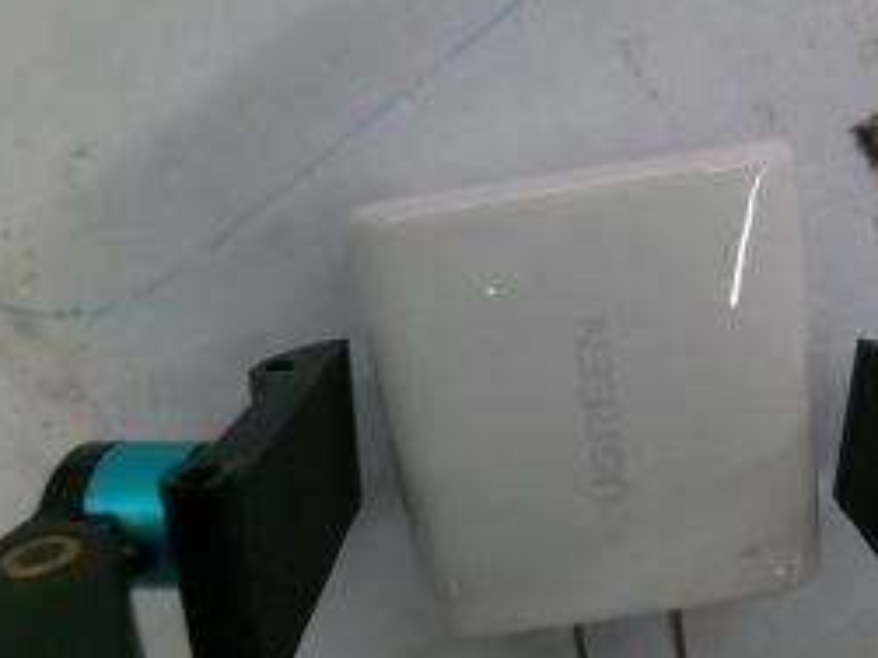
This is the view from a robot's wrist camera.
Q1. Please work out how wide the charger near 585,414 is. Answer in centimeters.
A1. 4.5

